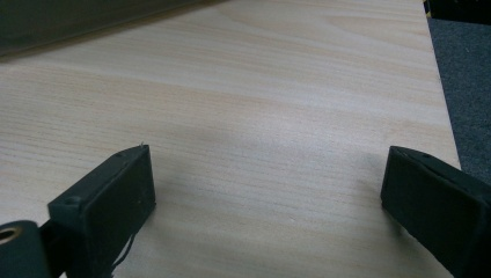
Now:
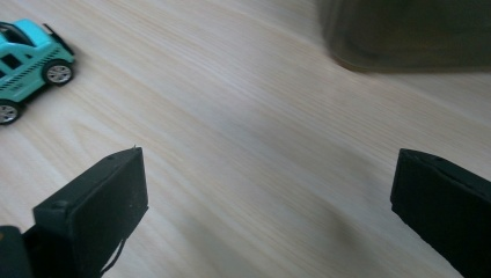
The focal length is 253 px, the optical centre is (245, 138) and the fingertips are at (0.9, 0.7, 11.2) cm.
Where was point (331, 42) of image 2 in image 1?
out of view
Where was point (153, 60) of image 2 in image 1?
out of view
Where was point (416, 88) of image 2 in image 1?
[61, 62]
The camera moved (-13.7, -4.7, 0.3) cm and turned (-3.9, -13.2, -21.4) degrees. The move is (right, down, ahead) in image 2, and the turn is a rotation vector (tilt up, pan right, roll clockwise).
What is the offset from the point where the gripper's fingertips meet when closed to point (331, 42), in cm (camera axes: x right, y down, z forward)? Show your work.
In image 1: out of view, so can't triangulate
Estimated depth ~ 15.9 cm
Right of the camera = (x - centre x) * depth / focal length = (331 - 245) * 15.9 / 253 = 5.4 cm
Down from the camera = (y - centre y) * depth / focal length = (42 - 138) * 15.9 / 253 = -6.0 cm
From the fingertips = (right, down, depth) - fingertips = (5.4, -6.0, 15.9) - (0.9, 0.7, 11.2) = (4.5, -6.7, 4.7) cm
Between the fingers? no
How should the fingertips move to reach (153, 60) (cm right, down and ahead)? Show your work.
In image 1: out of view, so can't triangulate
Estimated depth ~ 16.0 cm
Right of the camera = (x - centre x) * depth / focal length = (153 - 245) * 16.0 / 253 = -5.8 cm
Down from the camera = (y - centre y) * depth / focal length = (60 - 138) * 16.0 / 253 = -4.9 cm
From the fingertips = (right, down, depth) - fingertips = (-5.8, -4.9, 16.0) - (0.9, 0.7, 11.2) = (-6.7, -5.6, 4.8) cm
Between the fingers? no
